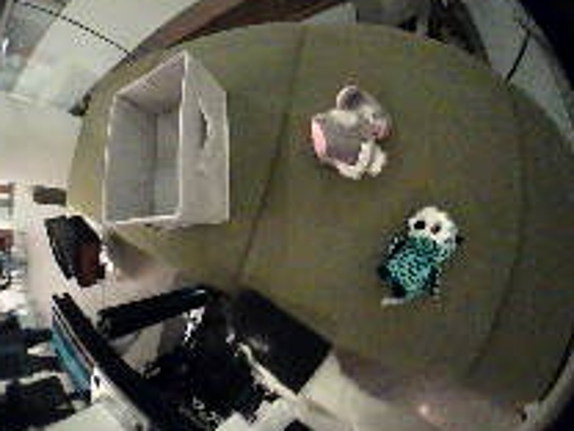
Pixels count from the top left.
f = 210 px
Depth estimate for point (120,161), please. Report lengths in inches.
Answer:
15.1 in
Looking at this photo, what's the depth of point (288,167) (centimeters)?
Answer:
43.1 cm
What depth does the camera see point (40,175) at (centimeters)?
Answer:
69.0 cm
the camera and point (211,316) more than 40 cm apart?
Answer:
yes
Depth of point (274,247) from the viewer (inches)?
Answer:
16.7 in
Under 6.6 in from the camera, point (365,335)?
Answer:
no
